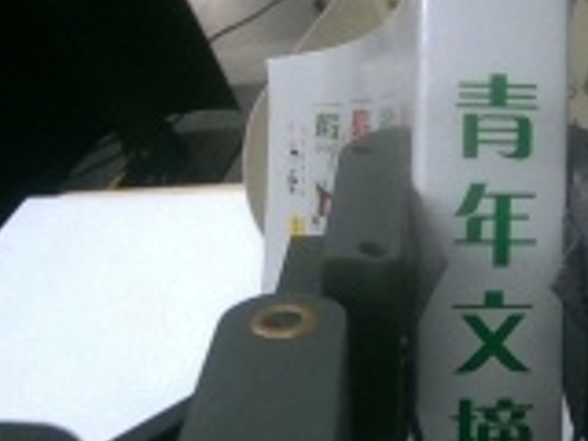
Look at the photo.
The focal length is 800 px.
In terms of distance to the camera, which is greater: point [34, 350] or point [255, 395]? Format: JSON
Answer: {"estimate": "point [34, 350]"}
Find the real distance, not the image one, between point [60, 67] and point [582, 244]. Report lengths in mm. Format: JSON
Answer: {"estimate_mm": 1774}
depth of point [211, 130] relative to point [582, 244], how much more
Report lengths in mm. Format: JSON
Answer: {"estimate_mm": 1810}
